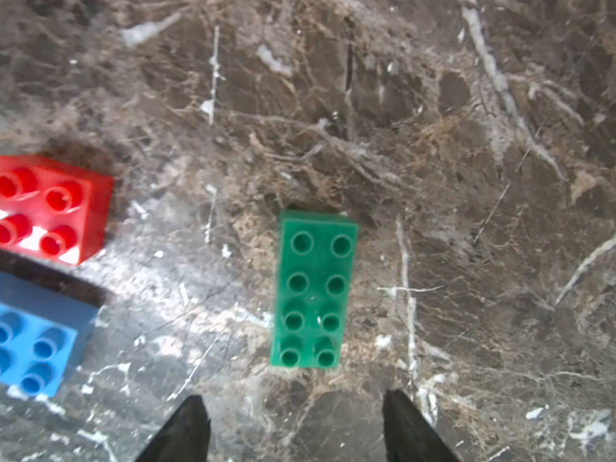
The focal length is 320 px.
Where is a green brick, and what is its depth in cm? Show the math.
Pixel: (316, 237)
Edges: (278, 287), (348, 292)
Size in pixels = √((348 - 278)² + (292 - 287)²) = 70 px
Actual size ≈ 3.0 cm
Depth = focal length × actual size / size in pixels = 320 × 3.0 / 70 = 13.7 cm
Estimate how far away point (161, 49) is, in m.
0.125
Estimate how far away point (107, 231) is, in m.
0.138
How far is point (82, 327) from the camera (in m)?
0.134
